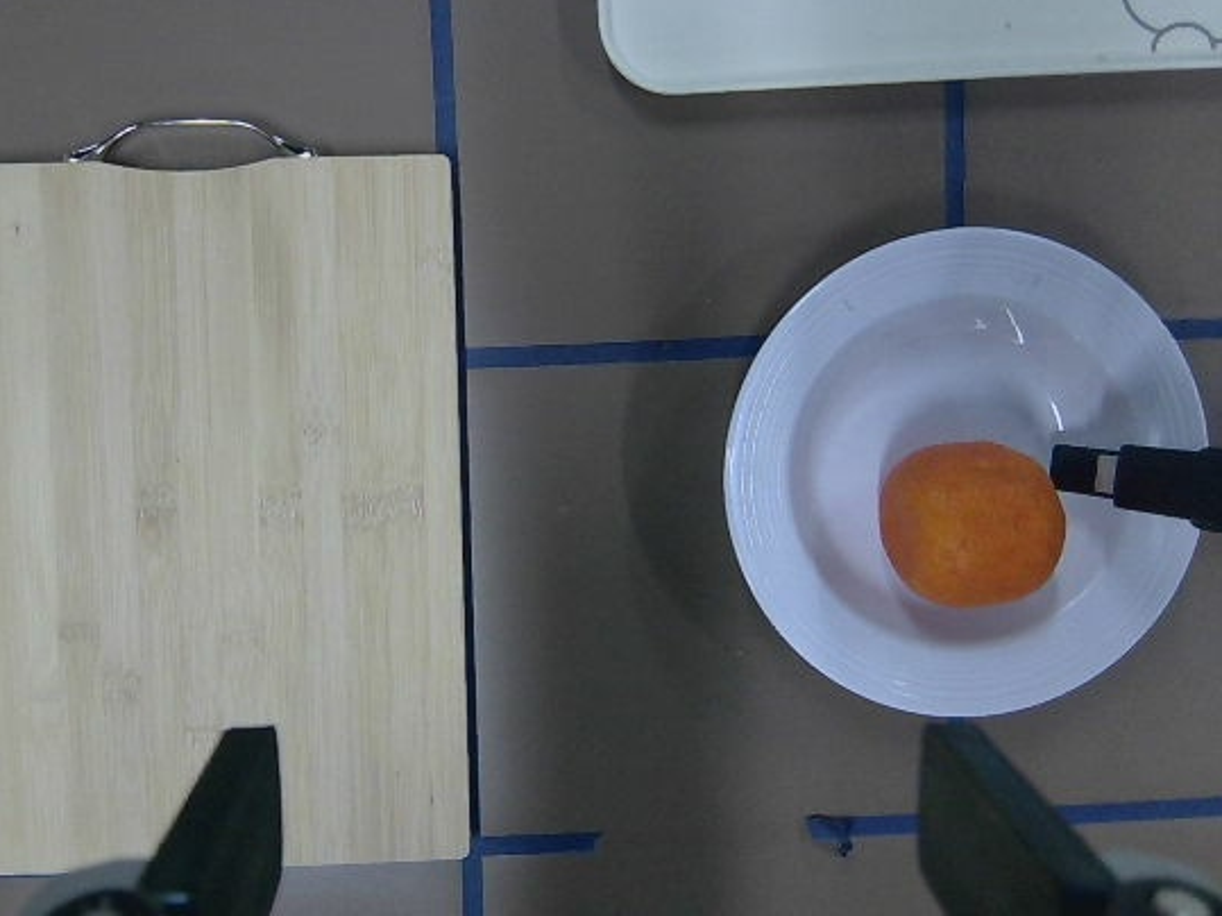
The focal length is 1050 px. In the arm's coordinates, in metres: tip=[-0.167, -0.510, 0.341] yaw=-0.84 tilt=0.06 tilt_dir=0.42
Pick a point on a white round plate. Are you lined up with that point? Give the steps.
White round plate: pixel (998, 336)
Spot straight below the gripper: (522, 463)
Offset right in the image ≈ 0.222 m
Offset up in the image ≈ 0.057 m
Image right, in the arm's axes = (cos(yaw), sin(yaw)) = (cos(-0.84), sin(-0.84)) = (0.667, -0.745)
Image up, in the arm's axes = (-sin(yaw), cos(yaw)) = (0.745, 0.667)
Move = offset right × image right + offset up × image up = 0.222 × (0.667, -0.745) + 0.057 × (0.745, 0.667) = (0.191, -0.127) m
Goal = tip + move = (-0.167, -0.510) + (0.191, -0.127) = (0.024, -0.637) m
Length of the move = √(0.191² + (-0.127)²) = 0.229 m
Lined up (within 0.02 m)? 0.229 ≥ 0.02, so no
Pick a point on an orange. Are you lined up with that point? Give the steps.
Orange: pixel (973, 524)
Spot straight below the gripper: (522, 463)
Offset right in the image ≈ 0.187 m
Offset up in the image ≈ -0.020 m
Image right, in the arm's axes = (cos(yaw), sin(yaw)) = (cos(-0.84), sin(-0.84)) = (0.667, -0.745)
Image up, in the arm's axes = (-sin(yaw), cos(yaw)) = (0.745, 0.667)
Move = offset right × image right + offset up × image up = 0.187 × (0.667, -0.745) + (-0.020) × (0.745, 0.667) = (0.110, -0.153) m
Goal = tip + move = (-0.167, -0.510) + (0.110, -0.153) = (-0.057, -0.663) m
Length of the move = √(0.110² + (-0.153)²) = 0.188 m
Lined up (within 0.02 m)? 0.188 ≥ 0.02, so no
